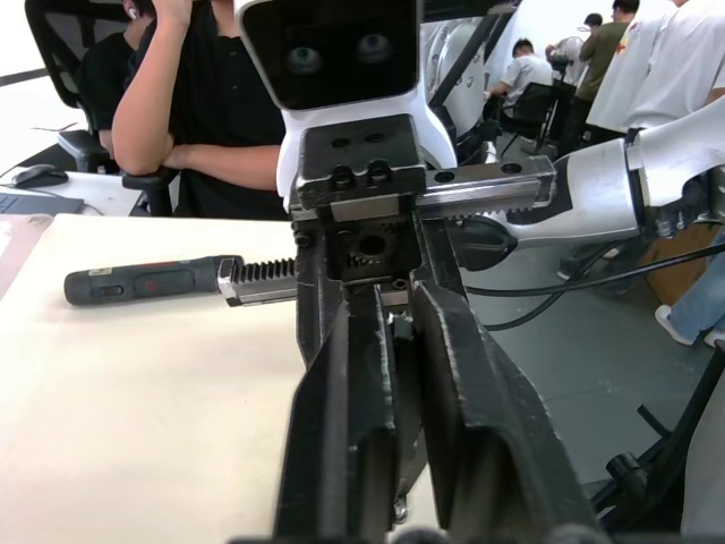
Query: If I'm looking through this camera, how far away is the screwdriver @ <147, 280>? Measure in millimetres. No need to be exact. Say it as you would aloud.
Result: four hundred thirty-eight millimetres
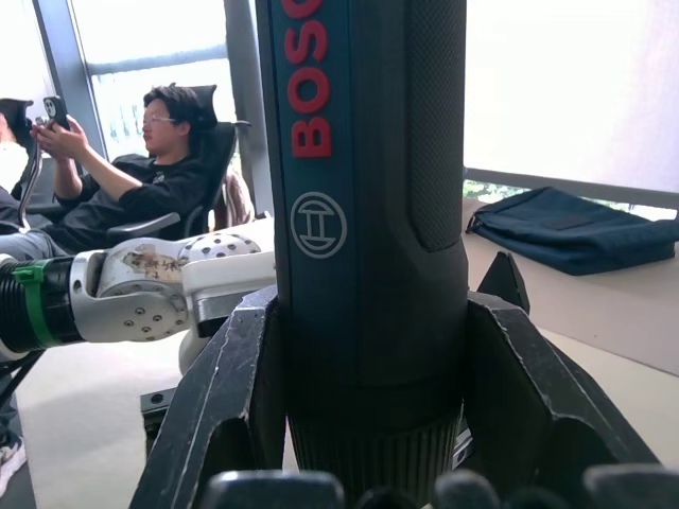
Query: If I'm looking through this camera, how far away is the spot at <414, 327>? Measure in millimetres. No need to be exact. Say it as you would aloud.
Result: seventy-one millimetres
